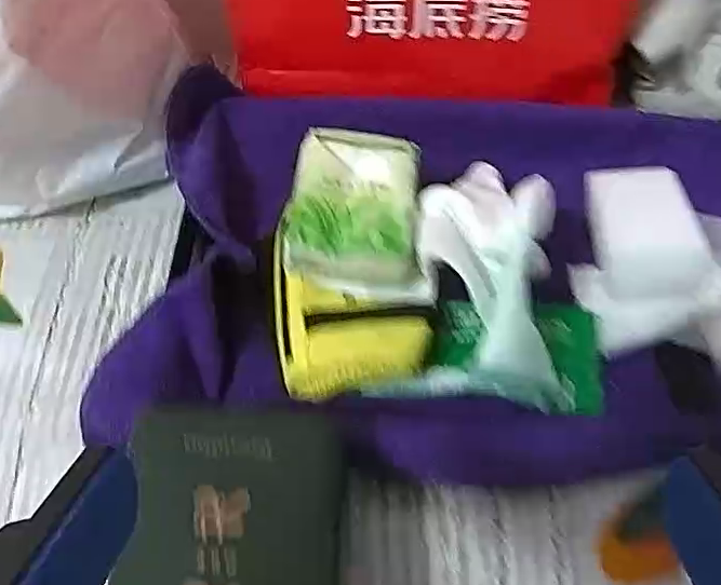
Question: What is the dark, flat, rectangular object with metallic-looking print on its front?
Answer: It appears to be a booklet with a dark cover.

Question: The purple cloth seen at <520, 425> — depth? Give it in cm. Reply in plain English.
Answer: The purple cloth seen at <520, 425> sits about 25.6 centimetres away.

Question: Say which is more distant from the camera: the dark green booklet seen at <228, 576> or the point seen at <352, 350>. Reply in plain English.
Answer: My answer is the point seen at <352, 350>.

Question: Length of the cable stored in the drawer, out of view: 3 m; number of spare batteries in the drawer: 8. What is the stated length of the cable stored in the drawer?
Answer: The stated length of the cable is 3 m.

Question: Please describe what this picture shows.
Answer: An open purple fabric container holds a yellow item, small packets and white and pale objects, with a red package bearing Chinese characters behind it and a dark booklet in front, all on a pale surface with a wood-grain look.

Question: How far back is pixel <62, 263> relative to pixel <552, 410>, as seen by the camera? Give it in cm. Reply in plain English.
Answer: Around 6.8 centimetres, I think.

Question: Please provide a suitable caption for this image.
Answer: A purple fabric holder filled with assorted small items on a pale surface.

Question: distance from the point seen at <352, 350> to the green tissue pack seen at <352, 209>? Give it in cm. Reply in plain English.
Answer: That's roughly 6.1 centimetres.

